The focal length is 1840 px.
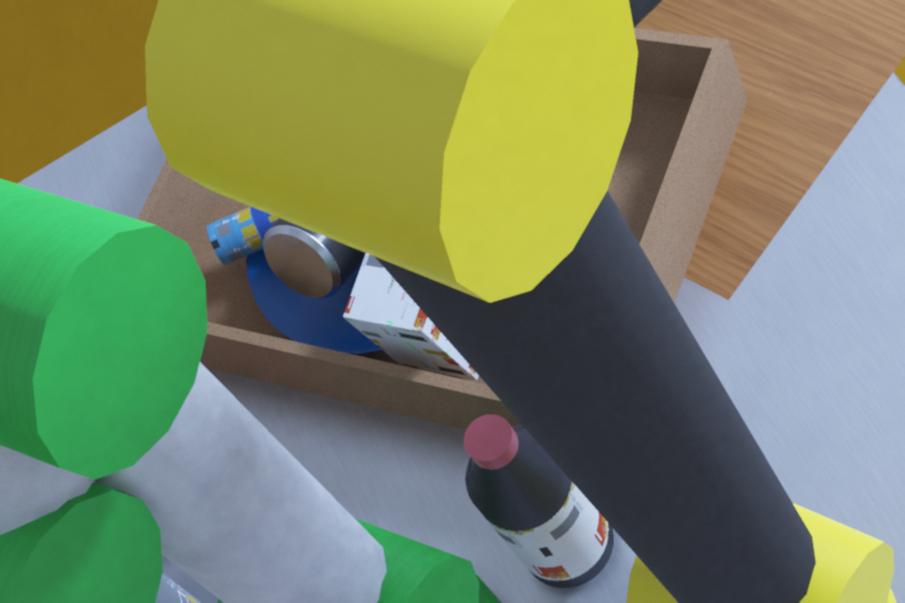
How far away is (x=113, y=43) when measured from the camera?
2693 mm

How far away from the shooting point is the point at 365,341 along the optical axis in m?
1.34

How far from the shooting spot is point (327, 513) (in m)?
1.00

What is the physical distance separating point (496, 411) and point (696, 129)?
0.782 feet

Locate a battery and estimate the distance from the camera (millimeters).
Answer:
(239, 234), 1380 millimeters

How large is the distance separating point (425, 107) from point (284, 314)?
2.854ft

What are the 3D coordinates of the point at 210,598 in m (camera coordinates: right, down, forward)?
(-0.171, 0.210, 1.304)

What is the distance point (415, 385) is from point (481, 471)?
0.16 metres

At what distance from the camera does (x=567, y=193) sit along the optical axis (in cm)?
57.7

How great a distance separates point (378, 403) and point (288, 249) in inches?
5.02

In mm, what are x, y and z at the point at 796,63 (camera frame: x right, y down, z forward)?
(252, -175, 1354)

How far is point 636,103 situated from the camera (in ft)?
4.53

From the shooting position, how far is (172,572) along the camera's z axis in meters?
1.32

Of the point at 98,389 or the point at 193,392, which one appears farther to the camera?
the point at 193,392

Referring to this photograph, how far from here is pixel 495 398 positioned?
1217mm

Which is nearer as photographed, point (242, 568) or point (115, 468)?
point (115, 468)

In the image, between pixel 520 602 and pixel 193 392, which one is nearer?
pixel 193 392

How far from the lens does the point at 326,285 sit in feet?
4.30
